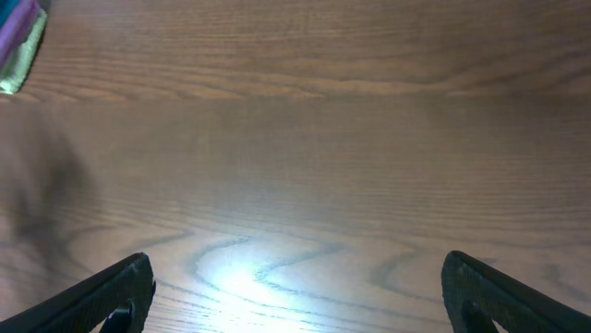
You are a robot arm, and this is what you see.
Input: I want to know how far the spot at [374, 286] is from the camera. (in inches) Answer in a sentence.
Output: The depth of the spot at [374, 286] is 13.3 inches.
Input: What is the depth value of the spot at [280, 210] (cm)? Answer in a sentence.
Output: Looking through the camera, the spot at [280, 210] is about 36.9 centimeters away.
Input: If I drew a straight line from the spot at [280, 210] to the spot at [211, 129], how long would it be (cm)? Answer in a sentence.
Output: Between the spot at [280, 210] and the spot at [211, 129], the distance is 14.3 centimeters.
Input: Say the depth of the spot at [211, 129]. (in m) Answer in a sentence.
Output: The depth of the spot at [211, 129] is 0.399 meters.
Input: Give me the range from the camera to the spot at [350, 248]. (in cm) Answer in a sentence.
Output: The spot at [350, 248] has a depth from the camera of 34.8 centimeters.
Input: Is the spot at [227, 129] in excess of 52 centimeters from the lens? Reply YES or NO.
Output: NO.
